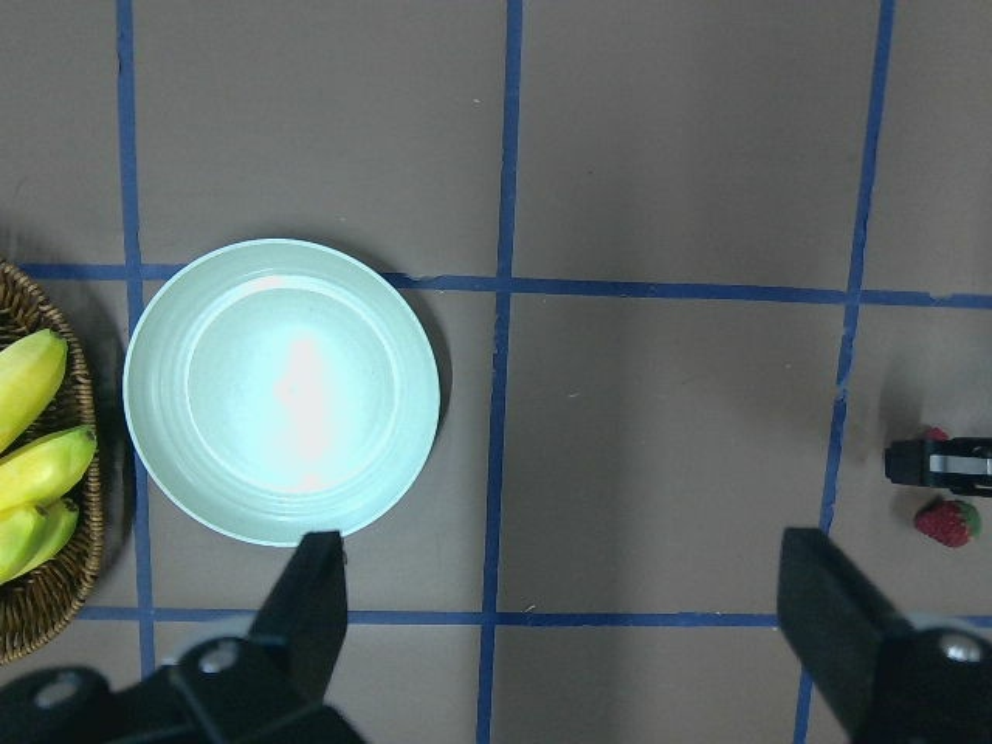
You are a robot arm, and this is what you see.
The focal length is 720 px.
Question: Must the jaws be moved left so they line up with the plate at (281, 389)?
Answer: Yes.

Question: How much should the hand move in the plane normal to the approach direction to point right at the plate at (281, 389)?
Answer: Left by 16.7 cm and down by 3.9 cm.

